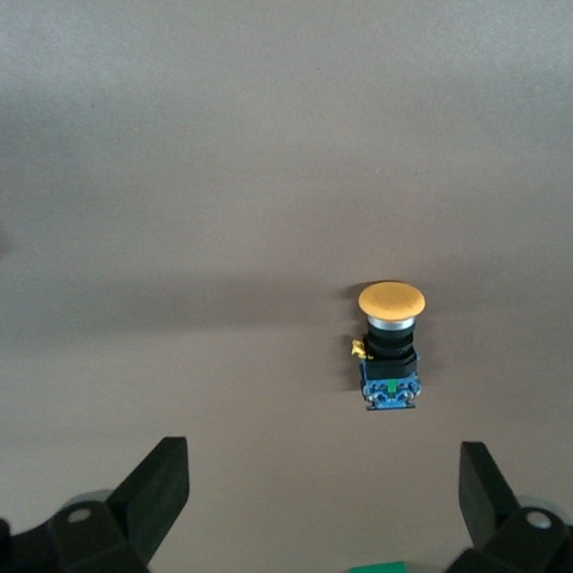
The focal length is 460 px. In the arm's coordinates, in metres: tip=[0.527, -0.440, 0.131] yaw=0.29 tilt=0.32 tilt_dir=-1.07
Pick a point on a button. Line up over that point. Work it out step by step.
Button: at (390, 347)
Where the gripper would land: (320, 304)
Error right in the picture ≈ 0.041 m
Error up in the picture ≈ -0.017 m
Picture right, in the arm's axes = (cos(yaw), sin(yaw)) = (cos(0.29), sin(0.29)) = (0.958, 0.286)
Picture up, in the arm's axes = (-sin(yaw), cos(yaw)) = (-0.286, 0.958)
Move = error right · picture right + error up · picture up = 0.041 · (0.958, 0.286) + (-0.017) · (-0.286, 0.958) = (0.044, -0.005) m
Target = tip + move = (0.527, -0.440) + (0.044, -0.005) = (0.571, -0.445) m
Length of the move = √(0.044² + (-0.005)²) = 0.044 m
Lined up to begin with (within 0.02 m)? 0.044 ≥ 0.02, so no
